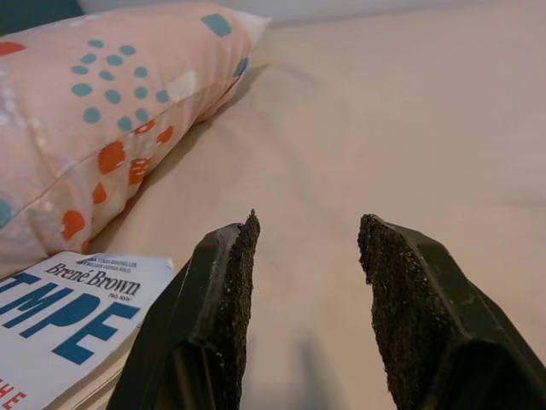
Input: Tell me how far into the scene the spot at (472, 384) sits, measured from the camera. (in metres)
Output: approx. 0.061 meters
Input: Estimate how far the spot at (124, 149) lies from the spot at (472, 384) in the physical scene. (in metres)
Output: approx. 0.325 meters
Input: Find the distance between the spot at (133, 178) and the camera. (in metres)
Output: approx. 0.350 meters
